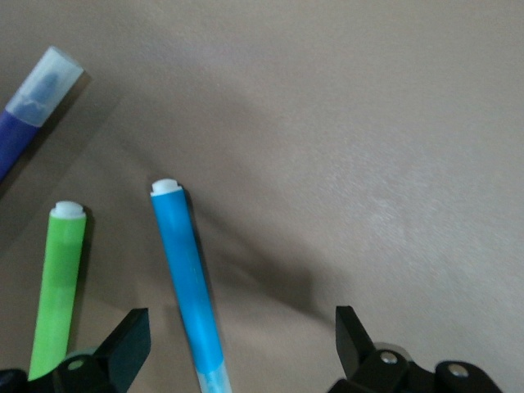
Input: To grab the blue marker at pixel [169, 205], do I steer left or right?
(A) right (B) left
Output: B
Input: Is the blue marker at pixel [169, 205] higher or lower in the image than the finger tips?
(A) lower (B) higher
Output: B
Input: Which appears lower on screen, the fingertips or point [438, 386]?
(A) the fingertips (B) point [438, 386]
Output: B
